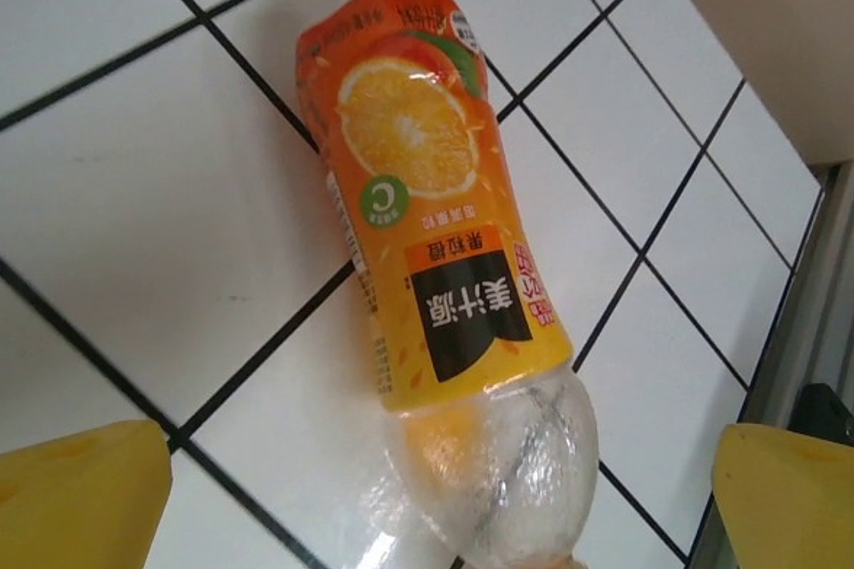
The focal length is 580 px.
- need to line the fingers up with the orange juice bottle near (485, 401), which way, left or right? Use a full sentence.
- Relative to the end effector, the orange juice bottle falls on the right.
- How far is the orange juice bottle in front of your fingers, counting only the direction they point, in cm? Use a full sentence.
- The orange juice bottle lies ahead of the gripper tips, along the gripper axis, by 5.3 cm.
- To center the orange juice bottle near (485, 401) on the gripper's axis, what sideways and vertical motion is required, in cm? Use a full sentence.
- The sideways and vertical offset from the gripper's axis to the orange juice bottle near (485, 401) is 1.3 cm to the right and 3.7 cm down.
